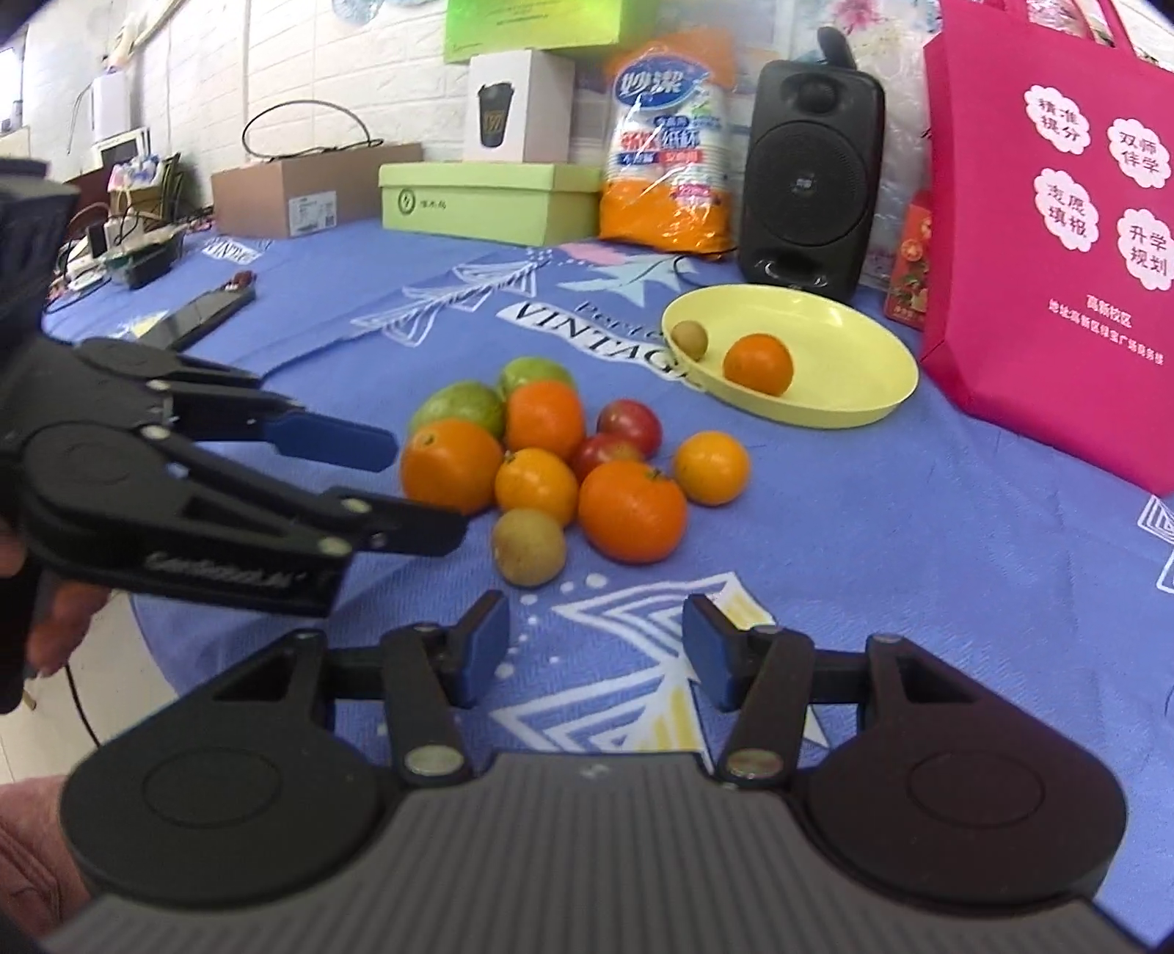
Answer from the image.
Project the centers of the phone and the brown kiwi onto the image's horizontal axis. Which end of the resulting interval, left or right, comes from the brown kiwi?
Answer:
Right
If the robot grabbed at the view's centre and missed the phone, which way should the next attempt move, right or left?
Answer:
Left
